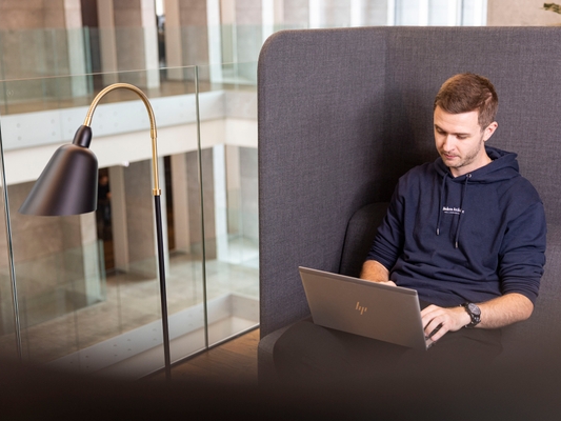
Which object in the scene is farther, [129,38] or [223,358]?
[129,38]

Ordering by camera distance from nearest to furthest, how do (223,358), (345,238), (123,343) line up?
(345,238) → (223,358) → (123,343)

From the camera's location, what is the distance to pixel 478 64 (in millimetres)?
2117

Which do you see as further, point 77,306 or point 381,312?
point 77,306

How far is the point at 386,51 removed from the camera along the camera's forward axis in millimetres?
2304

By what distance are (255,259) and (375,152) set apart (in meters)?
2.17

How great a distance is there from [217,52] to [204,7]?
0.66 meters

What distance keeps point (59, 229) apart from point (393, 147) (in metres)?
5.54

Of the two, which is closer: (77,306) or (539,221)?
(539,221)

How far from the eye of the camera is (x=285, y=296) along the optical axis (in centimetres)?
206

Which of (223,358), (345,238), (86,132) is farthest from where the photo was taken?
(223,358)

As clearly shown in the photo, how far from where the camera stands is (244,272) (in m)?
4.29

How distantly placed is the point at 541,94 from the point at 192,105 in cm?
220

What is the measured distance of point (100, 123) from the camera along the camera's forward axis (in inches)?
200

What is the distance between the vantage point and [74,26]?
272 inches

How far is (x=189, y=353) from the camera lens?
3.02 meters

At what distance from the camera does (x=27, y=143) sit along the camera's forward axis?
12.9 feet

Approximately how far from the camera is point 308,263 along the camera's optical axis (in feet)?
6.90

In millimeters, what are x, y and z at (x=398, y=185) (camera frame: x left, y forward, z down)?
(-356, 2034, -75)

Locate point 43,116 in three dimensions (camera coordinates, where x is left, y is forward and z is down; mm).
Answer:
(1353, 3892, -538)

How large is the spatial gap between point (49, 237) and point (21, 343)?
446 centimetres

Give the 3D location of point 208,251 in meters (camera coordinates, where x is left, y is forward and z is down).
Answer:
(0.40, 3.75, 0.22)

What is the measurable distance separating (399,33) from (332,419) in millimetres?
2181
